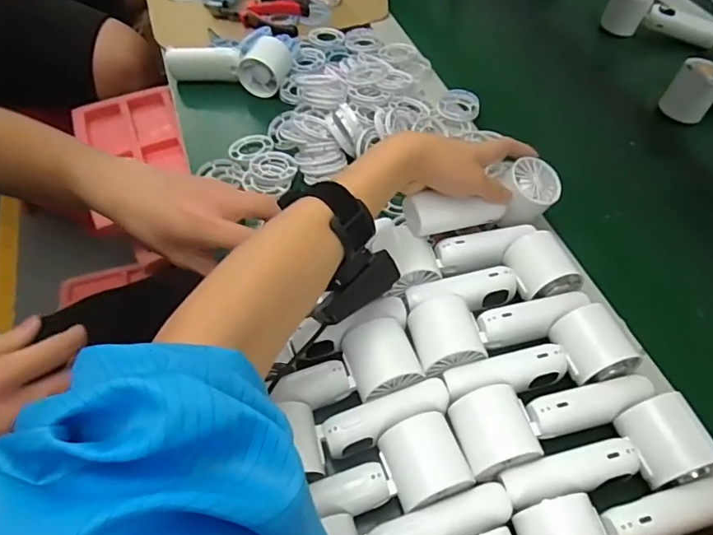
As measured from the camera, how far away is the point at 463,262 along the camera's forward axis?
463 millimetres

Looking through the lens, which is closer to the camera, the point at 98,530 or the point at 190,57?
the point at 98,530

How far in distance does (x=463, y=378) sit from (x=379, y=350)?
70mm

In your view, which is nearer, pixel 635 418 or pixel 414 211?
pixel 635 418

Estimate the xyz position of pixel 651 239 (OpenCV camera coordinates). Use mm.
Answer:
(379, -35, 624)

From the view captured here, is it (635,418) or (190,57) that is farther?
(190,57)

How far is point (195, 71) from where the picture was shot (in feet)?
2.289

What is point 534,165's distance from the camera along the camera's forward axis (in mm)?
484

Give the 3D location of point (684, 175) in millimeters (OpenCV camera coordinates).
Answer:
(402, -111, 597)

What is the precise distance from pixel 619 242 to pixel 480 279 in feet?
1.101

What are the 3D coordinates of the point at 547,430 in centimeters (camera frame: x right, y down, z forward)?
(14.2, 12.1, 35.8)

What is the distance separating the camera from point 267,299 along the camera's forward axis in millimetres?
295

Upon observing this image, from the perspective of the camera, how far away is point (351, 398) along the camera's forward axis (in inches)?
15.76

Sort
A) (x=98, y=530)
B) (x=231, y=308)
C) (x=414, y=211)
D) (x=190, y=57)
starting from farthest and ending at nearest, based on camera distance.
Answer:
(x=190, y=57)
(x=414, y=211)
(x=231, y=308)
(x=98, y=530)

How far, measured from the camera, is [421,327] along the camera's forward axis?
1.380ft

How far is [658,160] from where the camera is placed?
2.052 feet

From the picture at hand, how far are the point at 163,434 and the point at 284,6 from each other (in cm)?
74.7

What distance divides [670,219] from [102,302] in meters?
0.771

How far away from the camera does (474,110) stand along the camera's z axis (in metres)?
0.631

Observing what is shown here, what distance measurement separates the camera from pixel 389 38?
75.2cm

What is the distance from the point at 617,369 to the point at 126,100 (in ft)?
3.349

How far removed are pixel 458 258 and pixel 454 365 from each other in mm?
110

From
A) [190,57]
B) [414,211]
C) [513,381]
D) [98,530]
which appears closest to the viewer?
[98,530]
